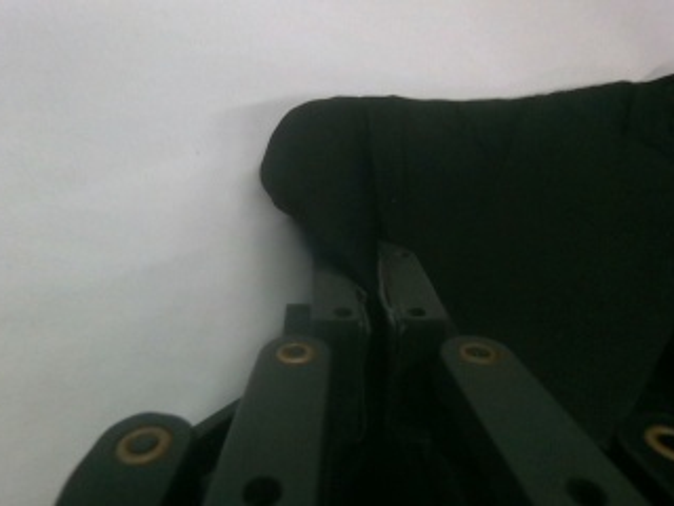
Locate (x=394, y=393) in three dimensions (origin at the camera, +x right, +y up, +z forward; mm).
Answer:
(10, -25, 81)

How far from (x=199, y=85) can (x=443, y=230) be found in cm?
7.8

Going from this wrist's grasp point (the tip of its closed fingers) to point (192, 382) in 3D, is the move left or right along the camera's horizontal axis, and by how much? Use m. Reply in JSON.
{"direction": "left", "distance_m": 0.034}

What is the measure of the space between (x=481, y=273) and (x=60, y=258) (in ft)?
0.358

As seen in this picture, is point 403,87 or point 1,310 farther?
point 403,87

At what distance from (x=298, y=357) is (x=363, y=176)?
5.7 centimetres

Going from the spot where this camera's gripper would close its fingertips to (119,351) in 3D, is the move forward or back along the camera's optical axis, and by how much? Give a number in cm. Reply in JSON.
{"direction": "back", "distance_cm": 2.5}

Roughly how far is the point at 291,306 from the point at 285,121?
1.81 inches

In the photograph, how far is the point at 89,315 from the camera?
0.089 metres

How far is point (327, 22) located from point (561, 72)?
4.63 inches

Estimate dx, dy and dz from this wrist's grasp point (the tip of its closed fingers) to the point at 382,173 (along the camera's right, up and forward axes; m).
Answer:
(0.008, 0.029, 0.010)

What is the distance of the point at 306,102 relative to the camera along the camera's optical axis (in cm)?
12.4

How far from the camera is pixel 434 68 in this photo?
165 millimetres

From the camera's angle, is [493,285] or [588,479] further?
[493,285]

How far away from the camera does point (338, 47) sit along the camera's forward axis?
145 millimetres

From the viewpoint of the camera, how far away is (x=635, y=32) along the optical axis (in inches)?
10.01

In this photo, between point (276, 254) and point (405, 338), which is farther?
point (276, 254)

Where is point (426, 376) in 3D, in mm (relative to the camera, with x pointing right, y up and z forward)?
(15, -21, 80)

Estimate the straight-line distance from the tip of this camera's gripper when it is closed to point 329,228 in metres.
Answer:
0.023

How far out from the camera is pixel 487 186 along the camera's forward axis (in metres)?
0.158

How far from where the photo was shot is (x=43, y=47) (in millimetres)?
101

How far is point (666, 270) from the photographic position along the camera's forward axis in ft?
0.601

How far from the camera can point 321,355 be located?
0.071 meters

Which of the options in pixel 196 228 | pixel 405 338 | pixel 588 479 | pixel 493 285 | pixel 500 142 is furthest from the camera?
pixel 500 142

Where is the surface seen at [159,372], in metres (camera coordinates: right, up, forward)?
(-0.036, -0.024, 0.091)

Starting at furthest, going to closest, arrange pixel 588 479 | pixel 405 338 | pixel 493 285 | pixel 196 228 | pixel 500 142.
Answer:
1. pixel 500 142
2. pixel 493 285
3. pixel 196 228
4. pixel 405 338
5. pixel 588 479

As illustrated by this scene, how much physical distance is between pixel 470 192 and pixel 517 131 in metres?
0.043
